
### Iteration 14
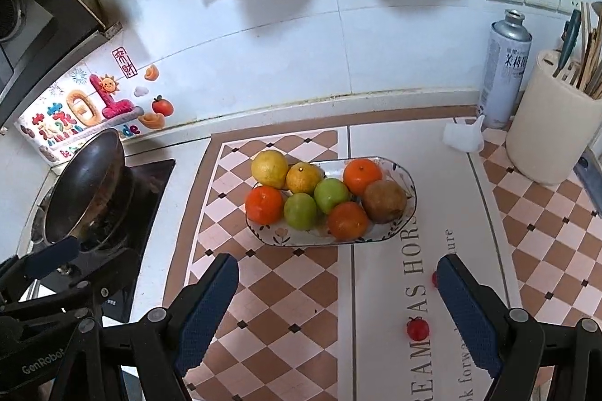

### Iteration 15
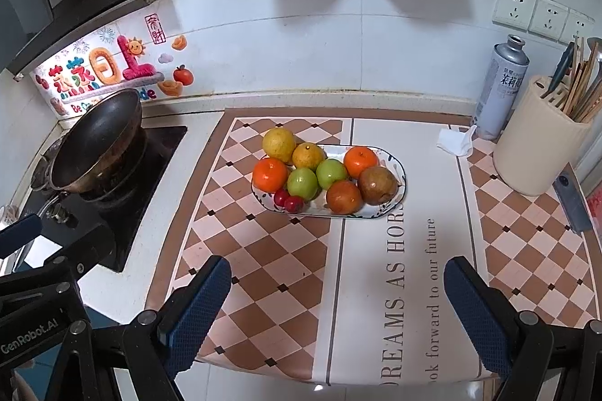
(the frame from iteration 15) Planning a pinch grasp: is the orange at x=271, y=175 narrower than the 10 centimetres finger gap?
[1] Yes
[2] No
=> [1]
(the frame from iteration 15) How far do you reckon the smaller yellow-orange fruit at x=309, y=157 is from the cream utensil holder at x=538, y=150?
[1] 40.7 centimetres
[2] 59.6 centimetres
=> [1]
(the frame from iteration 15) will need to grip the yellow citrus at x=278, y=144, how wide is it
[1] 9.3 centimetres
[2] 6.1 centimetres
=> [2]
